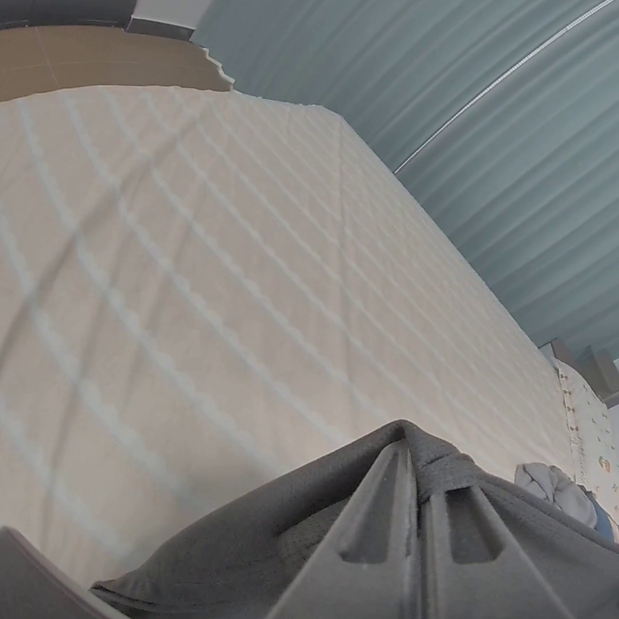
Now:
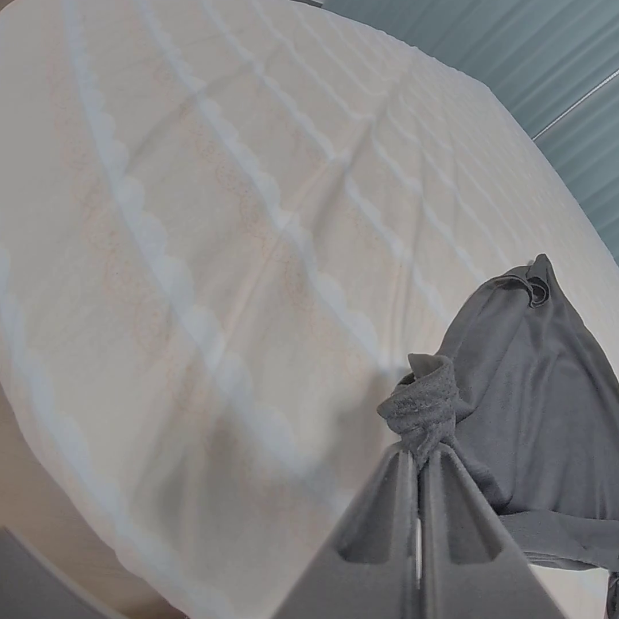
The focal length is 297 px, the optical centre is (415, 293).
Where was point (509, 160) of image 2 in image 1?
[307, 226]
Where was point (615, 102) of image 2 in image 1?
[486, 122]
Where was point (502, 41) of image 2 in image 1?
[367, 63]
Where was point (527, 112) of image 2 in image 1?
[394, 138]
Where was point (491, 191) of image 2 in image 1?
[225, 304]
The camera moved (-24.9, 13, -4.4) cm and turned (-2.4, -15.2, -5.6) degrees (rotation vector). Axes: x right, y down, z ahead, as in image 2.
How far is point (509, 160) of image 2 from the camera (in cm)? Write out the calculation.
In image 1: (307, 226)
Lens distortion: too large to triangulate
Depth ≈ 60.4 cm
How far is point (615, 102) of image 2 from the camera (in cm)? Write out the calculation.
In image 1: (486, 122)
Lens distortion: too large to triangulate
Depth ≈ 109.5 cm
